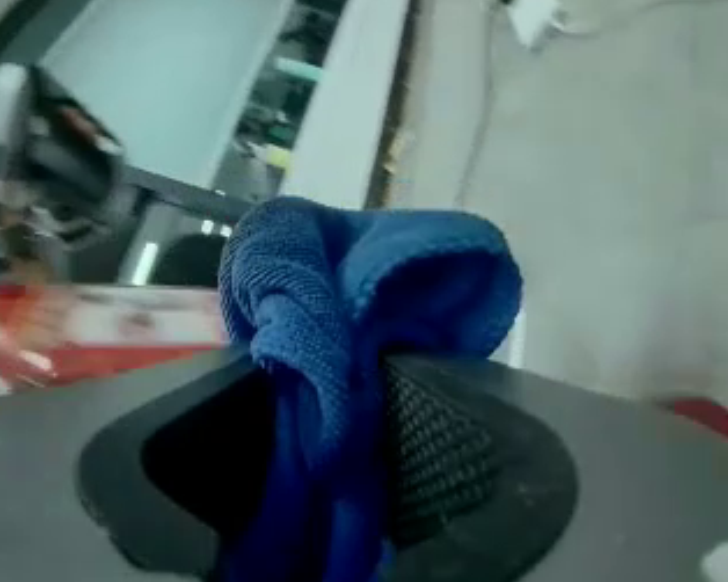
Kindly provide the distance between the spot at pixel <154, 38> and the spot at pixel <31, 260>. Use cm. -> 197.6 cm or so.
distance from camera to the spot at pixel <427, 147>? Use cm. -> I'd say 91.8 cm.
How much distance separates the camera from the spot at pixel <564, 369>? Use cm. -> Its depth is about 37.6 cm.
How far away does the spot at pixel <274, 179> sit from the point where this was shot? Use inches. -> Maybe 58.0 in.
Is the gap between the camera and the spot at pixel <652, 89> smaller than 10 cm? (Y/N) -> N
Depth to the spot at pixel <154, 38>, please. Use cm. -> I'd estimate 137.8 cm.
